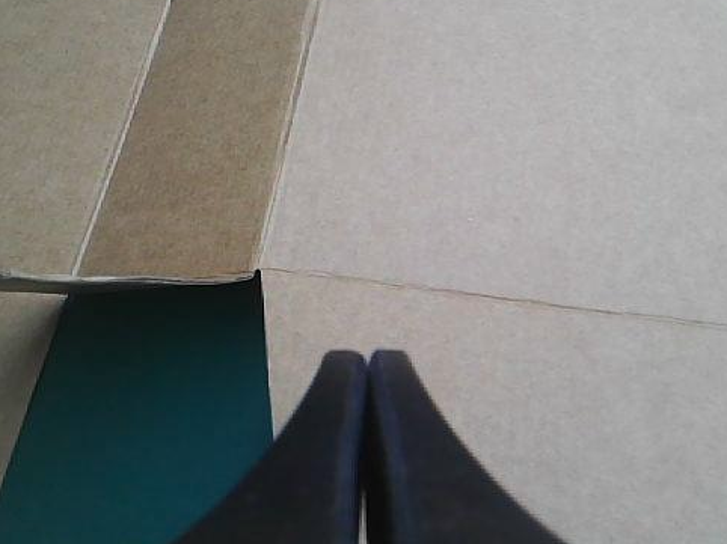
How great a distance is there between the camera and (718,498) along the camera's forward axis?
23.1 centimetres

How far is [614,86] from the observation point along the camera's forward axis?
29.4 centimetres

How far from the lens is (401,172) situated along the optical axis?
0.976 feet

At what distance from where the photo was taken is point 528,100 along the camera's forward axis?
11.80 inches

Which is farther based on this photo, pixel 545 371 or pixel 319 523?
pixel 545 371

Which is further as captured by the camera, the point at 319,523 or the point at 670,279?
the point at 670,279

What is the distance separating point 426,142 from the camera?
0.30m

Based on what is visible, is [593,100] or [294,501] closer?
[294,501]

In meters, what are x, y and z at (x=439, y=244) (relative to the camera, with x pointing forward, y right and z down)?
(0.282, 0.029, -0.010)

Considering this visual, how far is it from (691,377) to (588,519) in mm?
56

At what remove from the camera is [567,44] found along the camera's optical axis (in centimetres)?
30.6

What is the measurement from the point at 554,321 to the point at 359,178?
0.10 m

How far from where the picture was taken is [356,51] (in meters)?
0.33

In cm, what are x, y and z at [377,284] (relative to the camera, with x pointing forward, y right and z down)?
(28.0, 0.5, 0.4)

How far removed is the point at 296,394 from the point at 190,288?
6.0 cm

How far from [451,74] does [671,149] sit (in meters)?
0.09

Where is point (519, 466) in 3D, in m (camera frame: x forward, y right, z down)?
(0.244, 0.050, 0.061)

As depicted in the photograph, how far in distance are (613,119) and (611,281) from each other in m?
0.07

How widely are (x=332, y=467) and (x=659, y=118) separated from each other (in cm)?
24.5

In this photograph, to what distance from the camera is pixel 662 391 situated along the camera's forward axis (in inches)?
9.67

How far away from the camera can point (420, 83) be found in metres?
0.31
